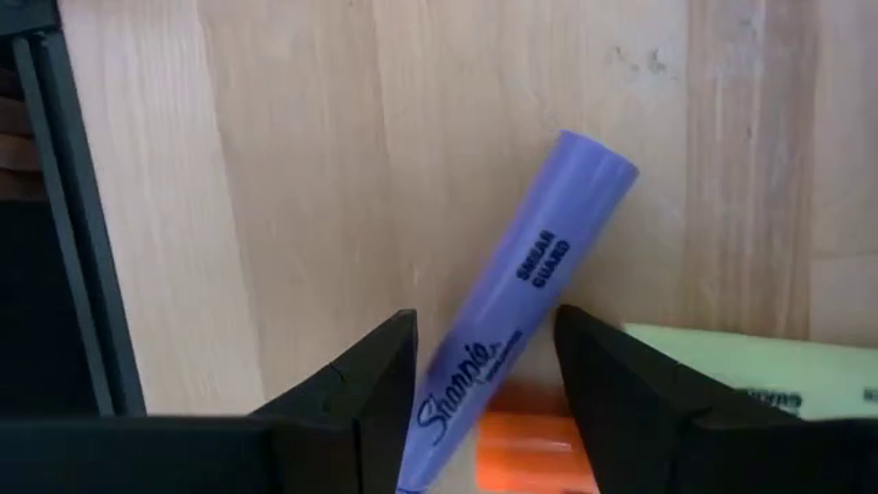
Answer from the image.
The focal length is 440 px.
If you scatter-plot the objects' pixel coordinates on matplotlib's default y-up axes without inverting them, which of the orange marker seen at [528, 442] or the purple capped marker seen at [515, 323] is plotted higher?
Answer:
The orange marker.
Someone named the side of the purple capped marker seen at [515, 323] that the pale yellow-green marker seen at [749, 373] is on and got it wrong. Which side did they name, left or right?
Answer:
Left.
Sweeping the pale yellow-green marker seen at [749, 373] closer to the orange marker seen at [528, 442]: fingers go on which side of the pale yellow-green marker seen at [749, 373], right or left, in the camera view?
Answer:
Right.
